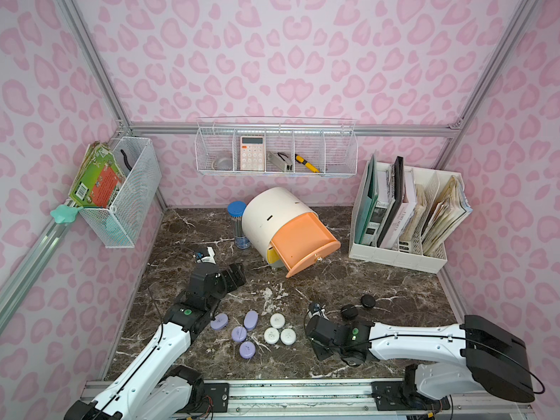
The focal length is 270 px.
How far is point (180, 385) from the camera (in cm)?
62.2
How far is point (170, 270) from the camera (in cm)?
102.7
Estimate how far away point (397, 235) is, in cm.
99.2
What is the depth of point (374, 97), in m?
0.912
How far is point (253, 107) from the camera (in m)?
0.938
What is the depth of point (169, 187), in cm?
119.2
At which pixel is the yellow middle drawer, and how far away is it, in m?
(272, 256), 0.886 m
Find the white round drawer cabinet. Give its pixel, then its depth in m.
(266, 211), 0.931 m
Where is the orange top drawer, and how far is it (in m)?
(300, 241), 0.880 m
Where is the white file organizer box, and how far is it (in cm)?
(402, 217), 91.5 cm
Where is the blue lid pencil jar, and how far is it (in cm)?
(236, 208), 94.2 cm
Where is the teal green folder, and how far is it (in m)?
(370, 200), 0.821 m
